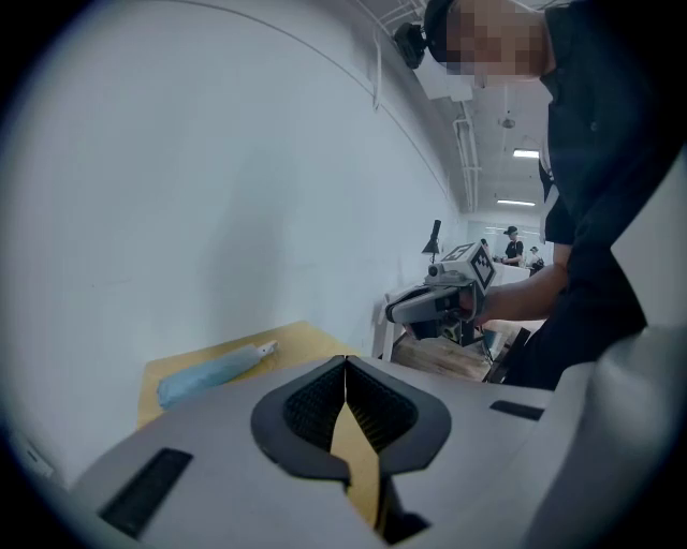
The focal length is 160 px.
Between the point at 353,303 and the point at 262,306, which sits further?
the point at 353,303

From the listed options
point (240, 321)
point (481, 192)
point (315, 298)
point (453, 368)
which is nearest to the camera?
point (240, 321)

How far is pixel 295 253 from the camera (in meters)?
0.63

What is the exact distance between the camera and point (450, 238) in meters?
3.28

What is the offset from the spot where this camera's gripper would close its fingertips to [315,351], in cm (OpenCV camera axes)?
(-9.4, 18.9, 37.7)

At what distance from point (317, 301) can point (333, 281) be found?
5.26 inches

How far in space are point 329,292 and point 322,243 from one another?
24.0 centimetres

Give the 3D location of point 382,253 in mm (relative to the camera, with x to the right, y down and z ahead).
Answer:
(289, -157, 1129)

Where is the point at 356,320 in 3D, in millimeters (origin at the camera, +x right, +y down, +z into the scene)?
(95, 286, 1013)

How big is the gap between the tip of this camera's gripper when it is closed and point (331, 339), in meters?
0.49

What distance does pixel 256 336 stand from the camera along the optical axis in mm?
531

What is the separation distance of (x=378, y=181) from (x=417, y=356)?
167.0cm

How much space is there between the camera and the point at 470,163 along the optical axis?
7.251 ft

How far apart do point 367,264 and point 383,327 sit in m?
0.64

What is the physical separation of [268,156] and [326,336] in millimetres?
693

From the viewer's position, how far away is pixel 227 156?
0.38m

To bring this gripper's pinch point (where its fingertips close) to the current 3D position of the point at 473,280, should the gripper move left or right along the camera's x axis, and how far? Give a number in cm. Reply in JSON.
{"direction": "right", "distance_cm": 17.8}

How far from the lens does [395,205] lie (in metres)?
1.18

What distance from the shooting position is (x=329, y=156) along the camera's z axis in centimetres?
65.8

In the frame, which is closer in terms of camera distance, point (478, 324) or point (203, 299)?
point (478, 324)

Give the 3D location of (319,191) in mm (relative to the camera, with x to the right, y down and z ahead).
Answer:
(-99, -370, 660)

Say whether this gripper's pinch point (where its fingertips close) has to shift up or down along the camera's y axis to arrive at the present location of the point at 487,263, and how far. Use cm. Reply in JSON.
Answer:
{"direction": "up", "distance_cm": 7.3}

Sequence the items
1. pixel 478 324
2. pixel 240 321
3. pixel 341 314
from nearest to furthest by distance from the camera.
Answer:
pixel 478 324 → pixel 240 321 → pixel 341 314

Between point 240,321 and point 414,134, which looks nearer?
point 240,321

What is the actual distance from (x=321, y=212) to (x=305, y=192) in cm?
11.4

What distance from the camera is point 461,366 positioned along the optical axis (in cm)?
129.2

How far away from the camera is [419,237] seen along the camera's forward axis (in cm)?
167.0
